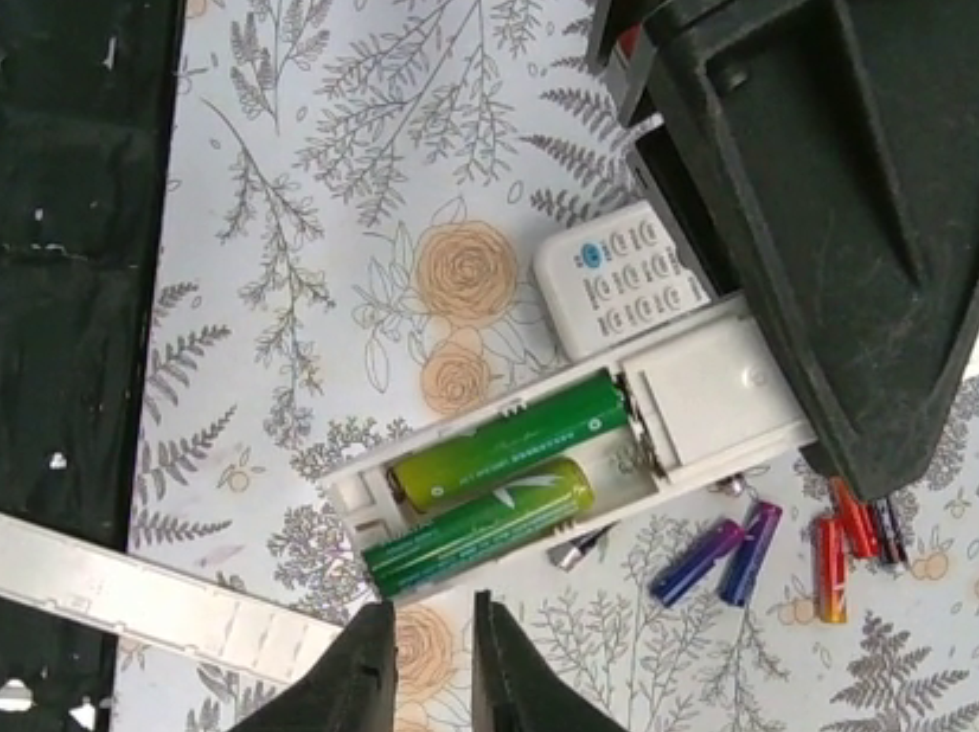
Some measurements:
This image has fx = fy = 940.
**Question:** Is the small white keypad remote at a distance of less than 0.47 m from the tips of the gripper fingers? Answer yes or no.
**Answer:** yes

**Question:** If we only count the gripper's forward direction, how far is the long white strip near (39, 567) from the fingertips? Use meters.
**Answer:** 0.120

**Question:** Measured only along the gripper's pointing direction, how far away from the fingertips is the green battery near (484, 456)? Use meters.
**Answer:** 0.032

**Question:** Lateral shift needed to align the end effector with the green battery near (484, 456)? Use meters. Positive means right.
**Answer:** 0.009

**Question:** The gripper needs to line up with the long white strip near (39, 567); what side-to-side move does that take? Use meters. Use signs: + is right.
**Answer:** -0.148

